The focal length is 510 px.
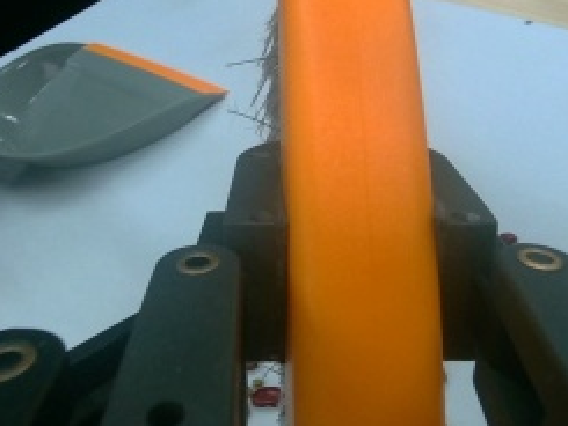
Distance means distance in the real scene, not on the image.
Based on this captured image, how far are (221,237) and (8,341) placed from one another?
3.5cm

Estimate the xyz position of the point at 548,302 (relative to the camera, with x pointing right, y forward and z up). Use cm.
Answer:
(3.3, 6.3, -1.1)

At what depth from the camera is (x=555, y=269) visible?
0.07m

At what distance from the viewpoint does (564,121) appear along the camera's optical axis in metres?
0.30

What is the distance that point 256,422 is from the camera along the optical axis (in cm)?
22.0

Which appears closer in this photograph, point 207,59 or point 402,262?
point 402,262

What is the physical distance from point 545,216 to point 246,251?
228 mm

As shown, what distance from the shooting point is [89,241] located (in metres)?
0.31

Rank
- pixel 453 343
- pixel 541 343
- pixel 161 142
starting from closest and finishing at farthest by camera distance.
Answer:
1. pixel 541 343
2. pixel 453 343
3. pixel 161 142

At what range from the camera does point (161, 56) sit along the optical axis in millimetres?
434

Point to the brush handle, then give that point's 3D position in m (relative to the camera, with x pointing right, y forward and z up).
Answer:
(355, 144), at (0.011, 0.074, 0.010)

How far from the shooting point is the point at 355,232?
0.237ft

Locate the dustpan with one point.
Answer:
(66, 103)

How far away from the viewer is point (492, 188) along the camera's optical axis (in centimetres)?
27.5

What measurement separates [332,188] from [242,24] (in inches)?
16.08

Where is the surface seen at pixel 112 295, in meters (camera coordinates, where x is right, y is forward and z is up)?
(-0.093, 0.280, -0.045)

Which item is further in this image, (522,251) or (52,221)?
(52,221)

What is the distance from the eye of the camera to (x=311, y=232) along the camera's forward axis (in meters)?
0.07

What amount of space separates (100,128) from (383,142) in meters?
0.35
